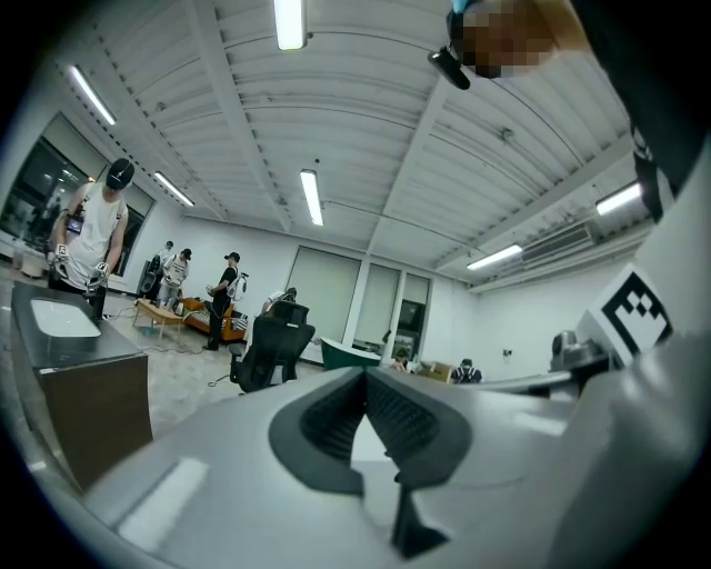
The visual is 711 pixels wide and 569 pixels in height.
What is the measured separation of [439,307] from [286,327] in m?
3.599

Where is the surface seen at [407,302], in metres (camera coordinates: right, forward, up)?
(1.146, 3.866, -0.427)

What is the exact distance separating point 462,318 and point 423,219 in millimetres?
2824

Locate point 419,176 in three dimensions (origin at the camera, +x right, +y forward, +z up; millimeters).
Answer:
(699, 1671, 1260)

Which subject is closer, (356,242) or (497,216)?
(497,216)

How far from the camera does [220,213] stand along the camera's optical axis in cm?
306.2

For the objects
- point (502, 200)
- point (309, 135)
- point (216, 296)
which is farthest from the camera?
point (216, 296)

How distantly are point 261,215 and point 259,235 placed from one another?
527mm

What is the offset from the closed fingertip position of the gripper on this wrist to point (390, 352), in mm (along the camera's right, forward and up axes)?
(683, 3360, -1436)

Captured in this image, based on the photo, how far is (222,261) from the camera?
3.293 m

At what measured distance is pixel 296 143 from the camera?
1.499m

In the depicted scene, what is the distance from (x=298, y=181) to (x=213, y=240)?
3.025 metres

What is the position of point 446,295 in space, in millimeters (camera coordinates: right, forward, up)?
(2151, 3849, -251)

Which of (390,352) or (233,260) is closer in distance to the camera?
(233,260)

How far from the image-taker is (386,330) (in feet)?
12.034

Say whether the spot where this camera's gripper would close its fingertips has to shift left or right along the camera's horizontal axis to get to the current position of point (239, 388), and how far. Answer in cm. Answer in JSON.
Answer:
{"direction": "left", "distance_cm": 135.2}

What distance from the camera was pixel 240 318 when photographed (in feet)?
9.447

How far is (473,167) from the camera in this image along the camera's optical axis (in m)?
1.325

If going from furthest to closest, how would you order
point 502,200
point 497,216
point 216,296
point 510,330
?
point 510,330 > point 216,296 > point 497,216 > point 502,200

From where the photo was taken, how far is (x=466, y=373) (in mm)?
1834

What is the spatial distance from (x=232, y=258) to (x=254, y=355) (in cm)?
215.8

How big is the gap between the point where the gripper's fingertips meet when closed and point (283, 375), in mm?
1377

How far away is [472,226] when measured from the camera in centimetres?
222.9

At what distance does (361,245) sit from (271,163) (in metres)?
2.314

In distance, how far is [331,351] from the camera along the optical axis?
2.662 metres

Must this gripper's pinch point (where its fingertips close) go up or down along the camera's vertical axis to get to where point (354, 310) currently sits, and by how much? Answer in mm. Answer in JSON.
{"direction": "down", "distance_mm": 504}
